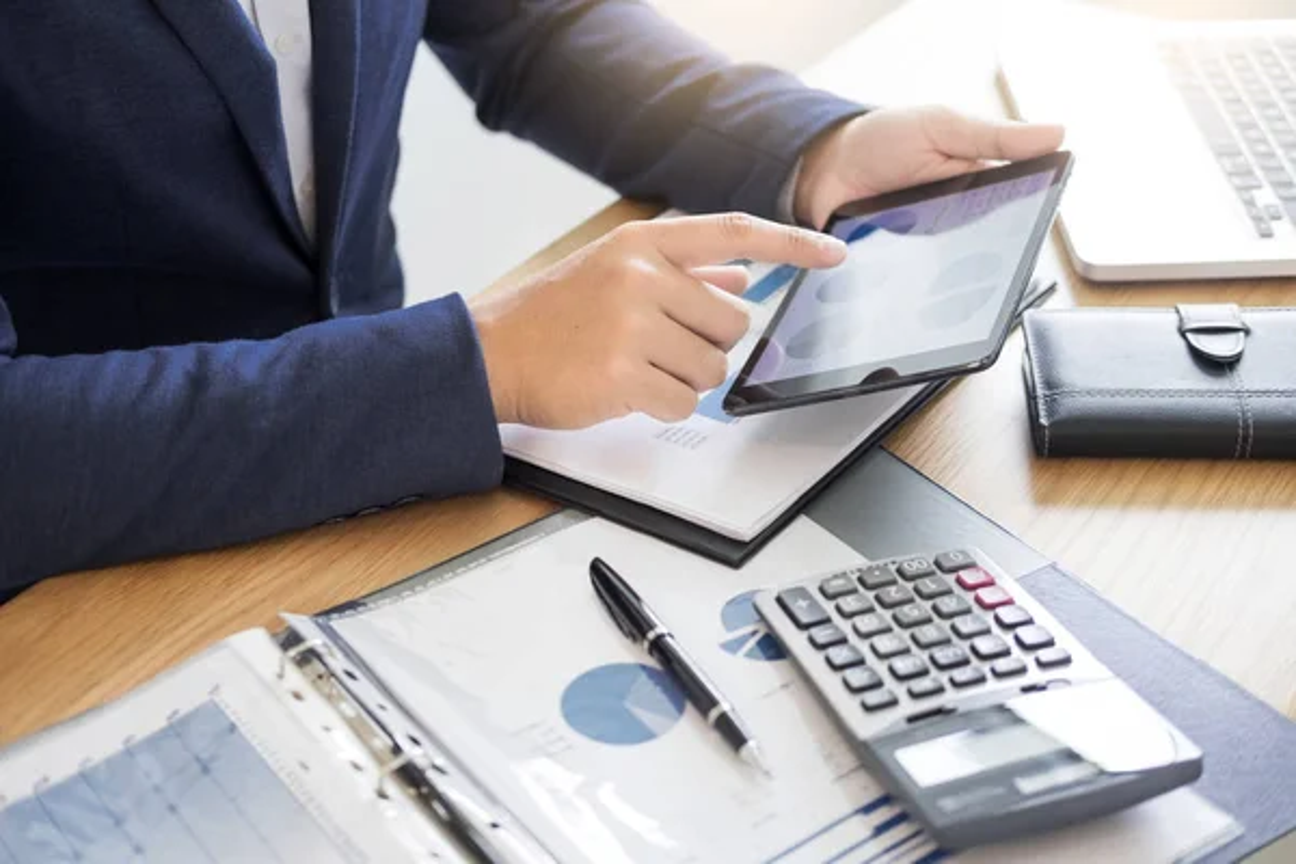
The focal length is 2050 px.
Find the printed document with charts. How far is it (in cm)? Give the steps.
Pixel: (716, 443)
Endpoints: (513, 456), (923, 387)
Size in the image = √((923 − 513)² + (456 − 387)²) = 416 px
Real size ≈ 19.1 cm
Depth = focal length × real size ÷ size in the image = 2050 × 19.1 ÷ 416 = 94.1 cm
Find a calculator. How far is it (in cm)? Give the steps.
Pixel: (973, 696)
Endpoints: (761, 592), (1154, 795)
Size in the image = √((1154 − 761)² + (795 − 592)²) = 442 px
Real size ≈ 17.3 cm
Depth = focal length × real size ÷ size in the image = 2050 × 17.3 ÷ 442 = 80.2 cm
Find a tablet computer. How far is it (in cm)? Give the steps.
Pixel: (906, 290)
Endpoints: (729, 411), (1070, 169)
Size in the image = √((1070 − 729)² + (411 − 169)²) = 418 px
Real size ≈ 19.9 cm
Depth = focal length × real size ÷ size in the image = 2050 × 19.9 ÷ 418 = 97.6 cm
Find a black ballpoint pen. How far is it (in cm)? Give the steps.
Pixel: (672, 659)
Endpoints: (590, 562), (767, 772)
Size in the image = √((767 − 590)² + (772 − 562)²) = 275 px
Real size ≈ 11.3 cm
Depth = focal length × real size ÷ size in the image = 2050 × 11.3 ÷ 275 = 84.2 cm
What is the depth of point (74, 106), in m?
1.01
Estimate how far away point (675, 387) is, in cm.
94.3
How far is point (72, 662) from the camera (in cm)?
86.6
